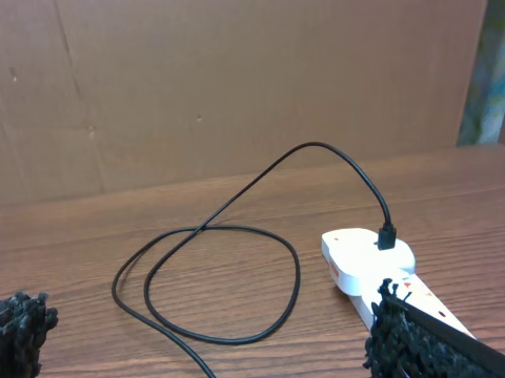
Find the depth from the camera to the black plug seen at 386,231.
Approx. 29.8 cm
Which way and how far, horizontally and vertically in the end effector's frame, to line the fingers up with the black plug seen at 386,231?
Right: 15.2 cm, down: 8.8 cm
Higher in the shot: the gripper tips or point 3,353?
The gripper tips
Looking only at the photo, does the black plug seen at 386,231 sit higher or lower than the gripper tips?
Higher
